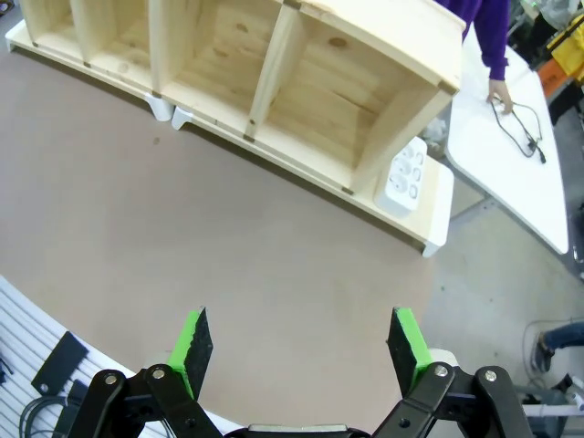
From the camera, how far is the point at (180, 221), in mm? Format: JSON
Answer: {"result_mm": 519}
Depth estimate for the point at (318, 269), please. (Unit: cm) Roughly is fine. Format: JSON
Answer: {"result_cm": 56}
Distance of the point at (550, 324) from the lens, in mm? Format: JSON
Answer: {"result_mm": 1951}
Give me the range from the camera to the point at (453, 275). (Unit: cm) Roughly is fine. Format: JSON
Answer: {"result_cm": 178}
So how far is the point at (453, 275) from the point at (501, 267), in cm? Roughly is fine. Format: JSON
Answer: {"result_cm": 50}
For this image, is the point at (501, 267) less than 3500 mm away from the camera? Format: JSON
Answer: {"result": true}
